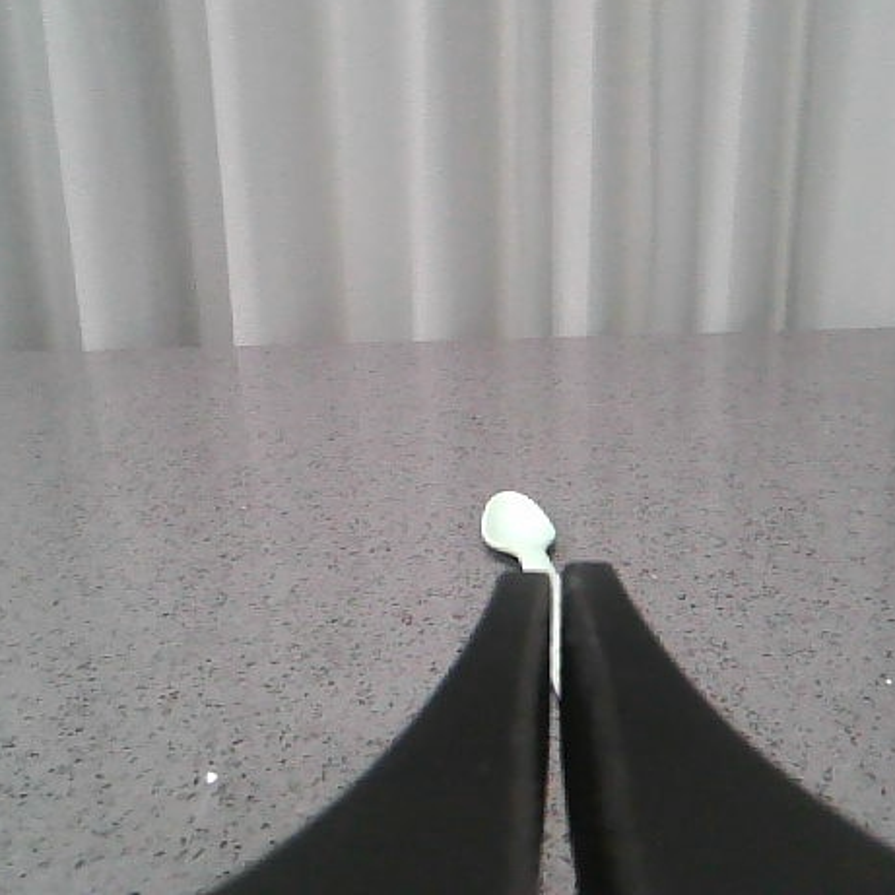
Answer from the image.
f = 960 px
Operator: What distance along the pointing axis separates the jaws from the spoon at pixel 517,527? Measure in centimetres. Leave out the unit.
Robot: 27.2
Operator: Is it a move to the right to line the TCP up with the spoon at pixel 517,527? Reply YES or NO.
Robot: NO
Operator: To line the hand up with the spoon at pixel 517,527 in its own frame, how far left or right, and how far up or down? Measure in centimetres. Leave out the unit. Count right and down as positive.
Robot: -1.1, 14.3
